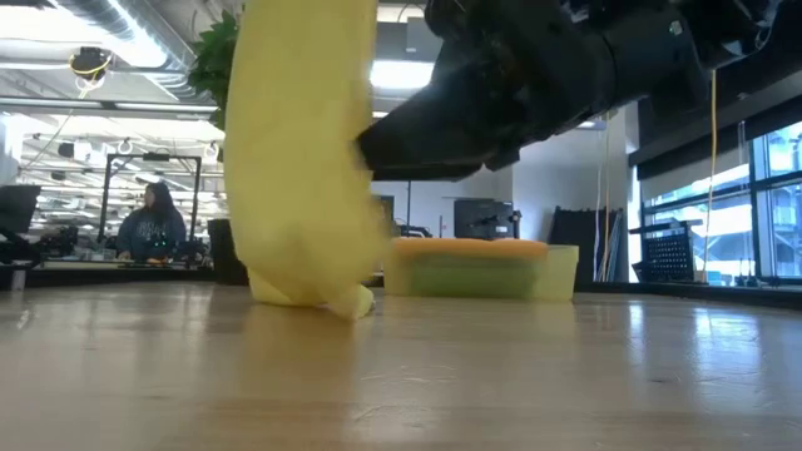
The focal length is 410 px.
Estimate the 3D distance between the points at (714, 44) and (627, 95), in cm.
6.9
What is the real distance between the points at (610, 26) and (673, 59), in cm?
4.1
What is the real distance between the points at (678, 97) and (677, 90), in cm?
0.4
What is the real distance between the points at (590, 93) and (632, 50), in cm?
3.1
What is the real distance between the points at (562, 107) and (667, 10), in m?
0.13
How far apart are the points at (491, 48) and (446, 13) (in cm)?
4.7
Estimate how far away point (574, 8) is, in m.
0.25
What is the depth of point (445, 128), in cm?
20.9
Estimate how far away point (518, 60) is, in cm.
15.0
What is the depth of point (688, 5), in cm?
24.9
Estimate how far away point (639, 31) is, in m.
0.22
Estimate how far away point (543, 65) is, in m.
0.15
